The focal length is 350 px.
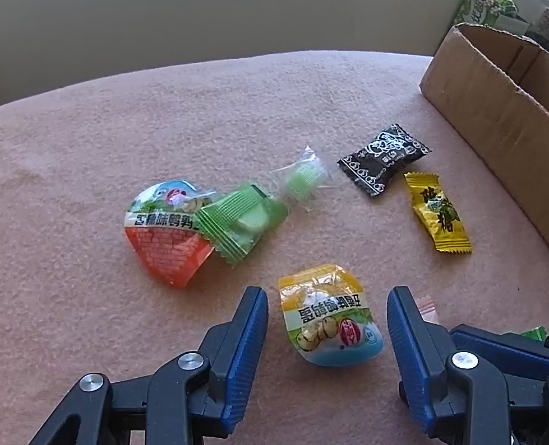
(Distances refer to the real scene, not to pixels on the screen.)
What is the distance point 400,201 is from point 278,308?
8.7 centimetres

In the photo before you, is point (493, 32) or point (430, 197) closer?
point (430, 197)

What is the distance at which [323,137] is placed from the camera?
7.46 inches

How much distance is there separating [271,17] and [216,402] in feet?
2.173

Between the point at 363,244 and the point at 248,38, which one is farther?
the point at 248,38

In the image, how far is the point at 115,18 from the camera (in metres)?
0.453

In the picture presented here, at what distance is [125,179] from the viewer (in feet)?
0.504

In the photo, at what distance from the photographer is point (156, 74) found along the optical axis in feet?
0.663

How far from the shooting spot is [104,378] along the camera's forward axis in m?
0.074

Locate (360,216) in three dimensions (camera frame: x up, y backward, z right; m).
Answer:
(0.003, -0.162, 0.041)

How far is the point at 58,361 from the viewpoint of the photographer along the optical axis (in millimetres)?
104

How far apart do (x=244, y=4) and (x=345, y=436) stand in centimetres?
64.0

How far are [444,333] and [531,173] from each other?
142 mm

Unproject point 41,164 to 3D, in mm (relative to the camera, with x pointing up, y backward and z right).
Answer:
(28, -149, -124)

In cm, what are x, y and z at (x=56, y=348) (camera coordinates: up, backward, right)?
(-4.8, -10.6, -8.5)

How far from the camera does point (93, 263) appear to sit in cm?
12.9

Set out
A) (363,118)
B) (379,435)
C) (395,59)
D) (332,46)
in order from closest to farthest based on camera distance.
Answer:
(379,435), (363,118), (395,59), (332,46)

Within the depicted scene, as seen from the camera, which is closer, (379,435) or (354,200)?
(379,435)

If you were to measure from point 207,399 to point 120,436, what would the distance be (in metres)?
0.027

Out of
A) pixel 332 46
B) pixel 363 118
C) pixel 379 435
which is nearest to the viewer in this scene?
pixel 379 435

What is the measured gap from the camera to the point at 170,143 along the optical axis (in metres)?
0.170

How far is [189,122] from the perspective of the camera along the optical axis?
0.593 feet

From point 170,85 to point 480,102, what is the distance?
0.196 m
